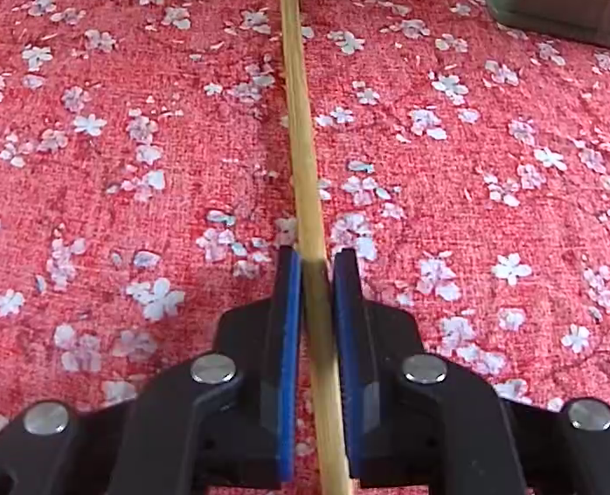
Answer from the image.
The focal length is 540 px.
Where along the depth axis is the spot at (410, 100), counting from the camera, in centimetres?
17

What's the camera depth reading for the spot at (578, 123), in centimetres?
17

the depth at the spot at (448, 265), in centimetres?
14

The spot at (461, 267) is how far from the camera, in centimetres?
14

please estimate depth for the spot at (219, 218)
[centimetres]
14

